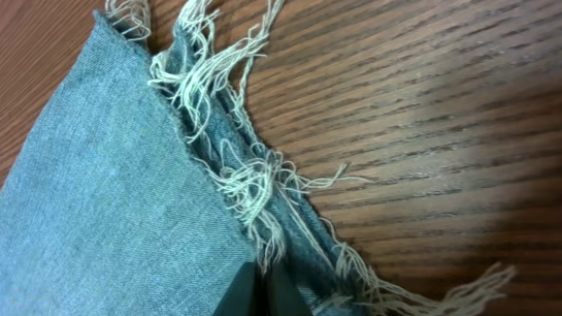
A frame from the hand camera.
What's the range from the camera to pixel (x=316, y=290)? Reply in plain English.
=> 101 mm from the camera.
the camera and the jeans located at (x=100, y=222) less than 64 mm apart? Reply YES or NO.
=> NO.
Is the camera more than 70 mm away from the frayed ankle hem located at (x=234, y=170)? Reply YES or NO.
=> YES.
How far away does pixel (x=31, y=266) sit from the point where this was shot? Reply in plain English.
=> About 195 mm from the camera.
How far away does pixel (x=433, y=249) sit from the point where this was shot? Reply in plain English.
=> It's about 87 mm away.
Estimate how far from the lens pixel (x=58, y=77) is. Reply in plain English.
=> 174 mm from the camera.
What's the depth to pixel (x=246, y=167)? Reply in plain English.
=> Maybe 108 mm.
